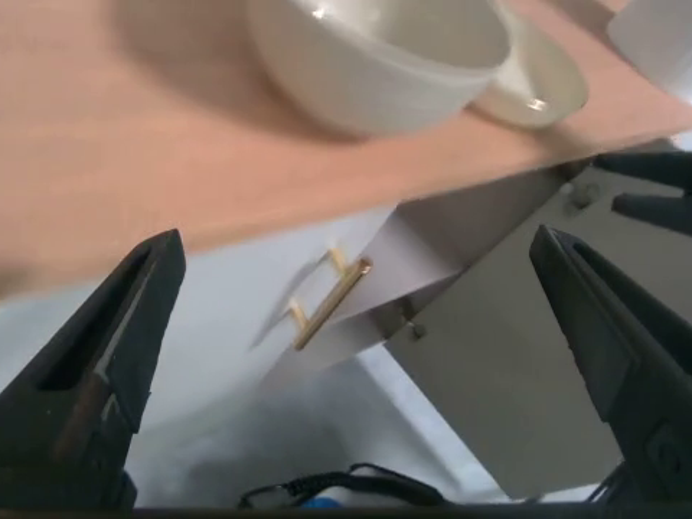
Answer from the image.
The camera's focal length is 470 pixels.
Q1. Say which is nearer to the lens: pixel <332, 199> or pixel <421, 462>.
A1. pixel <332, 199>

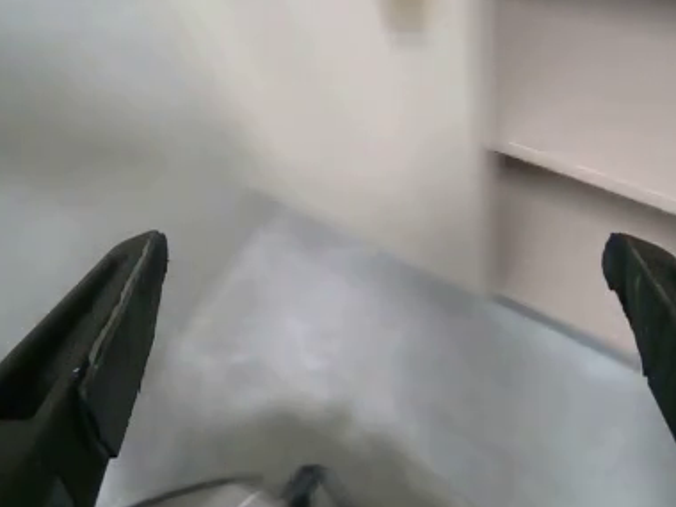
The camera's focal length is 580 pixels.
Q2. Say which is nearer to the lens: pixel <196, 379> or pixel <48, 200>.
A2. pixel <48, 200>

